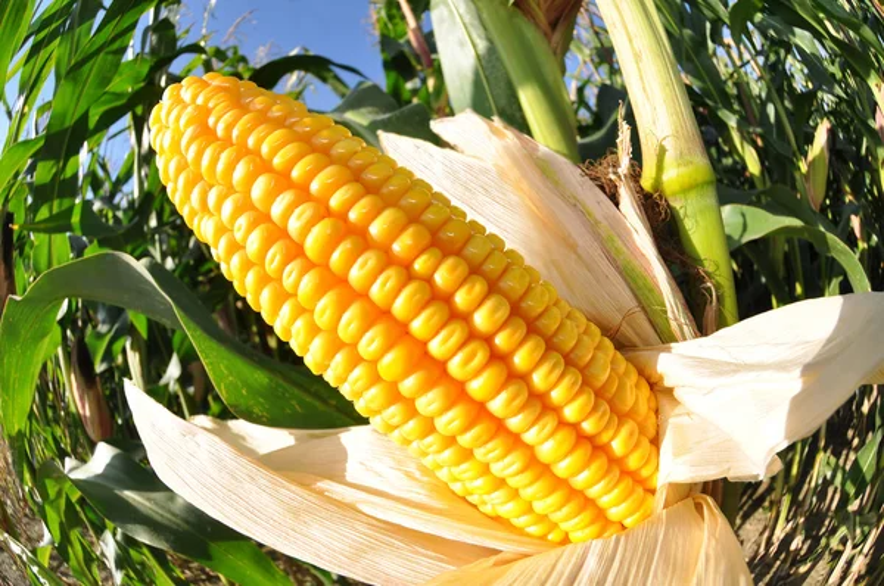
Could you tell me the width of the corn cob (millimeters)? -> 62 millimetres
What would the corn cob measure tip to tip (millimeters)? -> 185 millimetres
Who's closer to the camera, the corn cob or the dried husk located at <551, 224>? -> The corn cob
